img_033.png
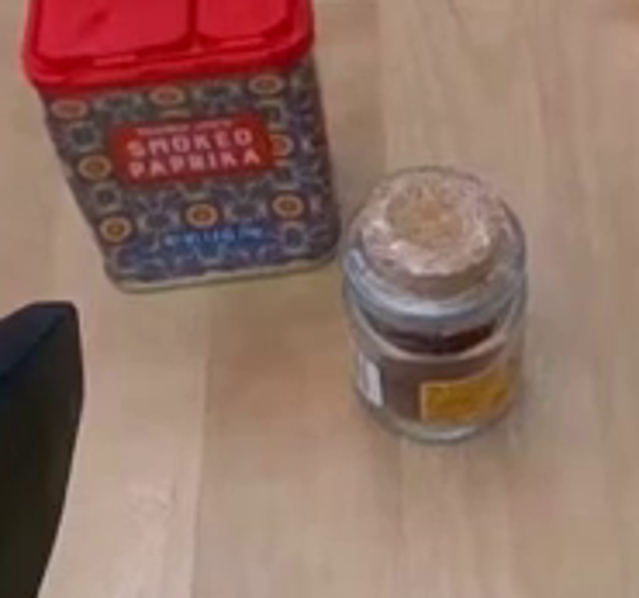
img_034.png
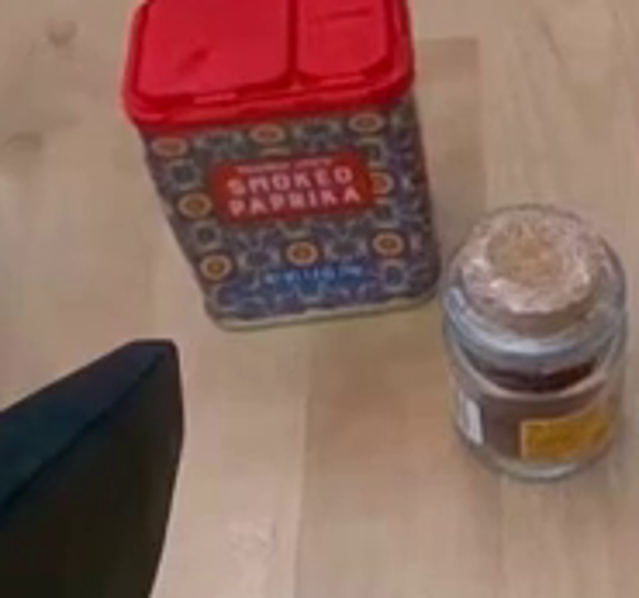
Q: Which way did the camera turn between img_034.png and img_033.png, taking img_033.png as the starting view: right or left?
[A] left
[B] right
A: A
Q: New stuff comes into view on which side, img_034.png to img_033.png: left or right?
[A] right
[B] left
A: A
